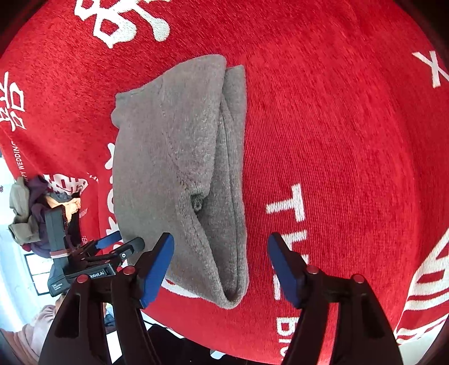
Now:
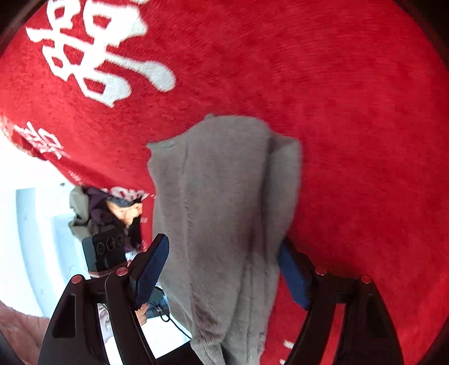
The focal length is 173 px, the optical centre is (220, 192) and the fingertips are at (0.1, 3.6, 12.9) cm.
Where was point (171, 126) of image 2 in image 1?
[146, 74]
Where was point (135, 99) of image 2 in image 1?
[133, 44]
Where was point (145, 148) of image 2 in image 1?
[111, 100]
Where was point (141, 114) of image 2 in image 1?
[129, 59]
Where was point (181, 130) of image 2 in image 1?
[153, 78]
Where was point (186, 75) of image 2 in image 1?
[178, 32]
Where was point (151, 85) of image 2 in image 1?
[152, 34]
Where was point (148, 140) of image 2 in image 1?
[119, 89]
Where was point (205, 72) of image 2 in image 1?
[190, 32]
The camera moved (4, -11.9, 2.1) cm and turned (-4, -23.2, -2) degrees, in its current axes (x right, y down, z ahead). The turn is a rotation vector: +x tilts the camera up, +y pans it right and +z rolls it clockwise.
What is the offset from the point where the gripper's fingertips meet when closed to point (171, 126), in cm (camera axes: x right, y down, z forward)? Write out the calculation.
In image 1: (146, 74)
Lens distortion: too large to triangulate
Estimated depth ~ 18.8 cm
Right of the camera ~ -5.8 cm
Down from the camera ~ -7.7 cm
From the fingertips = (right, down, depth) - fingertips = (-5.8, -7.7, 18.8) - (0.1, 3.6, 12.9) = (-5.9, -11.3, 5.9) cm
Between the fingers? no
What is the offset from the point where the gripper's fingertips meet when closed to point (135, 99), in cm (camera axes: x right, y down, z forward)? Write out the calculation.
In image 1: (133, 44)
Lens distortion: too large to triangulate
Estimated depth ~ 14.3 cm
Right of the camera ~ -8.7 cm
Down from the camera ~ -9.5 cm
From the fingertips = (right, down, depth) - fingertips = (-8.7, -9.5, 14.3) - (0.1, 3.6, 12.9) = (-8.8, -13.1, 1.4) cm
Between the fingers? no
